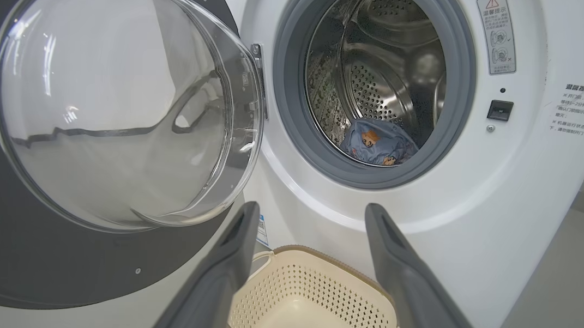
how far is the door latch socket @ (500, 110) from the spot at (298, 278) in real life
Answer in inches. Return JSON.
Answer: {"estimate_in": 18.1}
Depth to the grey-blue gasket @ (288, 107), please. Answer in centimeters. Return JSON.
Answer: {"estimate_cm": 48.7}
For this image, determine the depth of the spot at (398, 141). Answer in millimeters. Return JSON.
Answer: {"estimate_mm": 550}
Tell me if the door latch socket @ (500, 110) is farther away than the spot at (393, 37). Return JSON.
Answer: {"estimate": false}
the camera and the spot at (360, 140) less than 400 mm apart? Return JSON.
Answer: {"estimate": false}
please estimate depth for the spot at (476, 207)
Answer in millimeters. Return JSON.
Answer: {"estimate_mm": 313}
